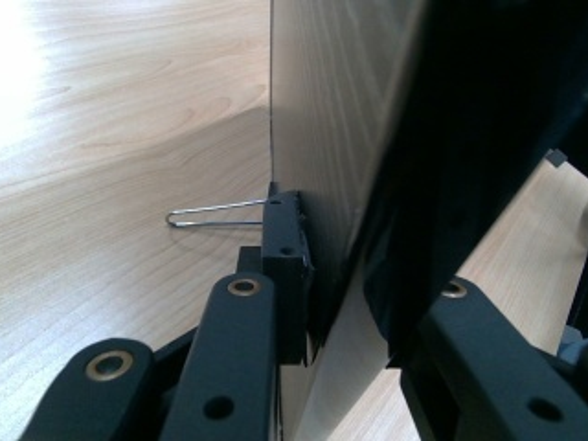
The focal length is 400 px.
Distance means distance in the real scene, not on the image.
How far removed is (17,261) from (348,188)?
22.6 centimetres

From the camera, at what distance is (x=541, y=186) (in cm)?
48.8

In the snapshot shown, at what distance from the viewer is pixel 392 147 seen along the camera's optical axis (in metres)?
0.045

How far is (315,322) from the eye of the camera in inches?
3.23

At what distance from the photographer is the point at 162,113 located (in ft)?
1.059

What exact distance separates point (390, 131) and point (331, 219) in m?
0.029

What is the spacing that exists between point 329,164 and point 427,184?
2.9 cm

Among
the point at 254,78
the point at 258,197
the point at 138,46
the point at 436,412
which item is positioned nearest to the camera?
the point at 436,412

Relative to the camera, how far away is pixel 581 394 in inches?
2.37

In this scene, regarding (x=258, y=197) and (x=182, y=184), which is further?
(x=258, y=197)

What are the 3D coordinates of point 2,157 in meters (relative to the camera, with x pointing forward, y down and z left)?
(0.247, -0.041, 0.186)

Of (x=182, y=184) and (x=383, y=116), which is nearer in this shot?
(x=383, y=116)

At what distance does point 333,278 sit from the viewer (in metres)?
0.067

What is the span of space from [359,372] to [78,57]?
1.149 ft

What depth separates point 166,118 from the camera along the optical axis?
321 mm

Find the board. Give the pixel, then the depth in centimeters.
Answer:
[324, 111], 7.9 centimeters

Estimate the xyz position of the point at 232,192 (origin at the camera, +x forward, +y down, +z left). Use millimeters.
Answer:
(303, -22, 47)

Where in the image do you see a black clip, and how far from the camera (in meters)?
(285, 248), 0.085 meters

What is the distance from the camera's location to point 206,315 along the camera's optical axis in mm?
68
